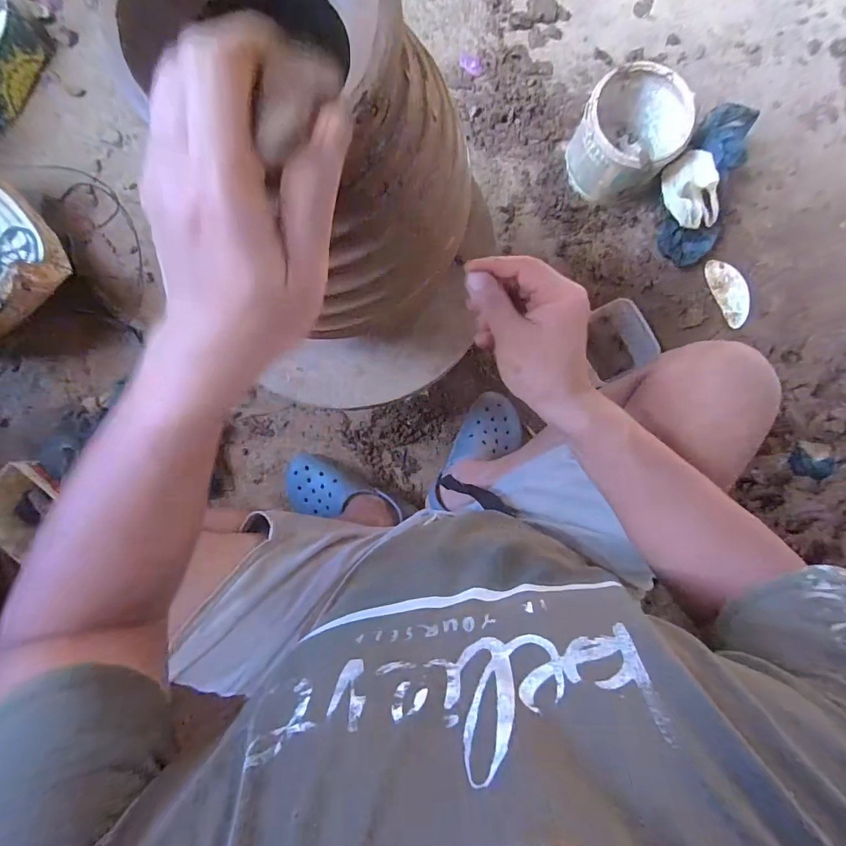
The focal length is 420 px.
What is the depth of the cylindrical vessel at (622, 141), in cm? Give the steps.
Endpoints: (570, 187), (681, 76)
Real size ≈ 28.5 cm
Apparent size = sqrt((681 - 570)^2 + (187 - 76)^2) = 157 px
Distance = focal length * real size / apparent size = 420 * 28.5 / 157 = 76.2 cm
